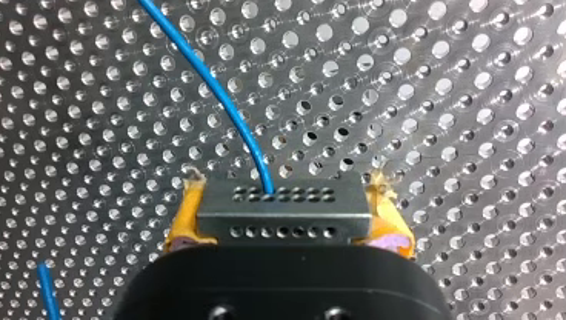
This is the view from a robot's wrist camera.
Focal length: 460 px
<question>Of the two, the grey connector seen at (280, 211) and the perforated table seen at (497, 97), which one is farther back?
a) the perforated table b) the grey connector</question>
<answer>a) the perforated table</answer>
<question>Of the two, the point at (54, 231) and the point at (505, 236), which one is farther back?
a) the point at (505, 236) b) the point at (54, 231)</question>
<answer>b) the point at (54, 231)</answer>
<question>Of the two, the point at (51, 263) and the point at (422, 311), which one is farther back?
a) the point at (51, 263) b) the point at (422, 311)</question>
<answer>a) the point at (51, 263)</answer>
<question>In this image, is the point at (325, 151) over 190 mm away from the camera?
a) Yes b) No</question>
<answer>a) Yes</answer>
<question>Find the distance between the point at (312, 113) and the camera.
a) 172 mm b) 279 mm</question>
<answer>b) 279 mm</answer>
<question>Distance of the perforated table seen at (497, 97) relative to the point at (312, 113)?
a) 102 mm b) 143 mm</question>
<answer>a) 102 mm</answer>
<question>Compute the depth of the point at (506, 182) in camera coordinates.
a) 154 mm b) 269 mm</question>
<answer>b) 269 mm</answer>
